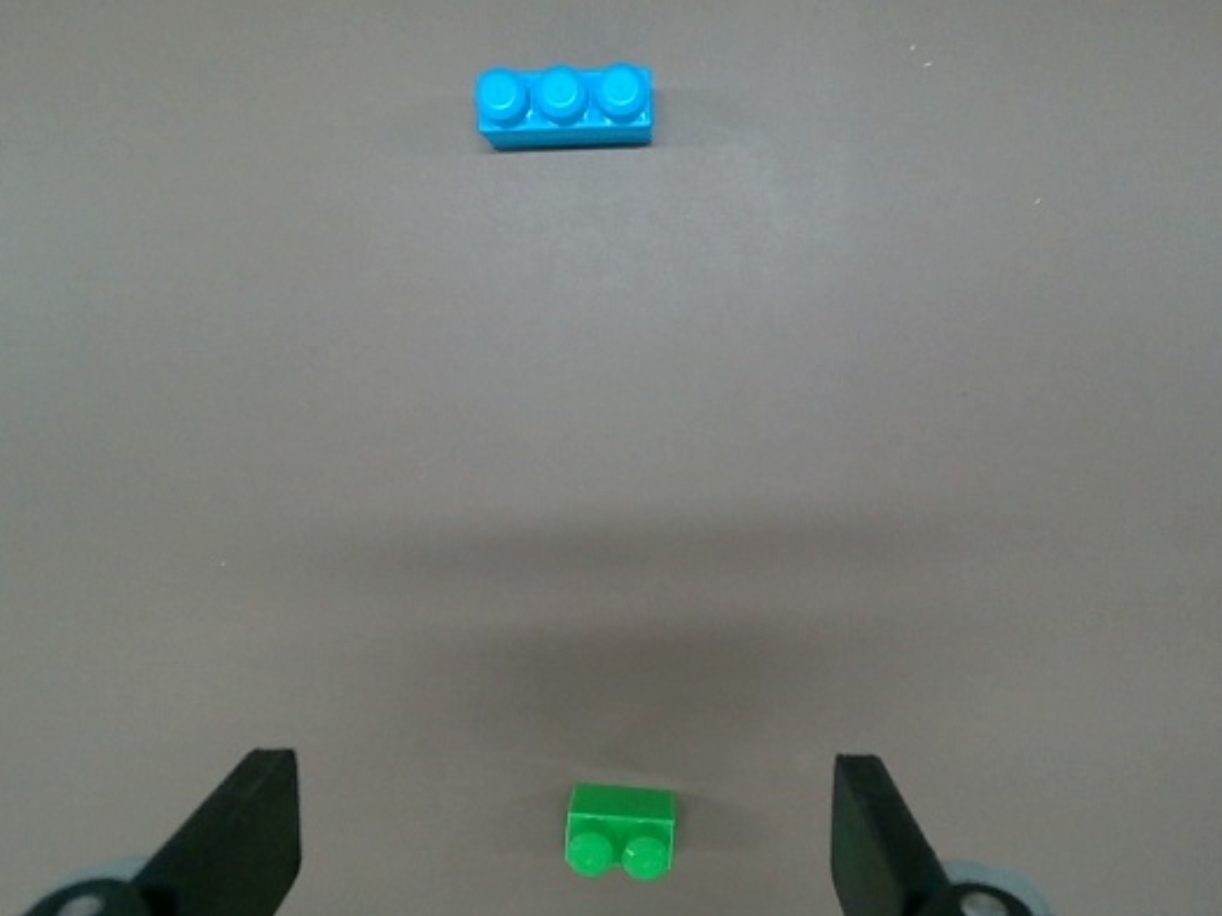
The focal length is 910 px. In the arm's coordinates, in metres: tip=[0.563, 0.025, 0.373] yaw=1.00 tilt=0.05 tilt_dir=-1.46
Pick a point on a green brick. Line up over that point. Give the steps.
Green brick: pixel (615, 823)
Where the gripper would land: (635, 458)
Offset right in the picture ≈ -0.014 m
Offset up in the picture ≈ -0.208 m
Picture right, in the arm's axes = (cos(yaw), sin(yaw)) = (cos(1.00), sin(1.00)) = (0.540, 0.841)
Picture up, in the arm's axes = (-sin(yaw), cos(yaw)) = (-0.841, 0.540)
Move = offset right · picture right + offset up · picture up = -0.014 · (0.540, 0.841) + (-0.208) · (-0.841, 0.540) = (0.167, -0.124) m
Goal = tip + move = (0.563, 0.025) + (0.167, -0.124) = (0.730, -0.099) m
Length of the move = √(0.167² + (-0.124)²) = 0.208 m
Lined up before the move (within 0.02 m)? 0.208 ≥ 0.02, so no
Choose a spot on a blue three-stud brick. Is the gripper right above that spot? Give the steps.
Blue three-stud brick: pixel (559, 106)
Where the gripper would land: (635, 458)
Offset right in the picture ≈ -0.034 m
Offset up in the picture ≈ 0.193 m
Picture right, in the arm's axes = (cos(yaw), sin(yaw)) = (cos(1.00), sin(1.00)) = (0.540, 0.841)
Picture up, in the arm's axes = (-sin(yaw), cos(yaw)) = (-0.841, 0.540)
Move = offset right · picture right + offset up · picture up = -0.034 · (0.540, 0.841) + 0.193 · (-0.841, 0.540) = (-0.181, 0.076) m
Goal = tip + move = (0.563, 0.025) + (-0.181, 0.076) = (0.382, 0.101) m
Length of the move = √((-0.181)² + 0.076²) = 0.196 m
Lined up (within 0.02 m)? 0.196 ≥ 0.02, so no
